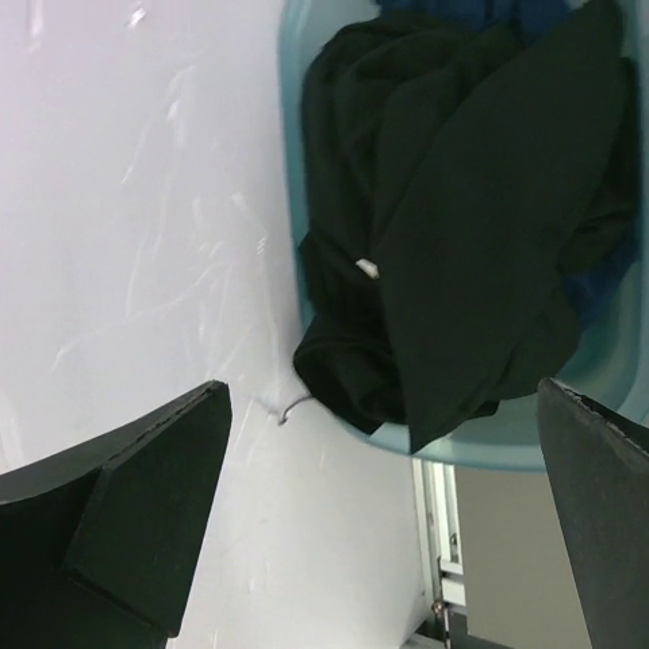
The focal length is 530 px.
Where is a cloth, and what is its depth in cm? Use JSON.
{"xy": [459, 145], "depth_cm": 29.1}
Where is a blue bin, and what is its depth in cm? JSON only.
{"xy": [618, 364], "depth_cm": 31.3}
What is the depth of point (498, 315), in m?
0.300
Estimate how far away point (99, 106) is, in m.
0.280
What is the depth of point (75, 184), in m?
0.269
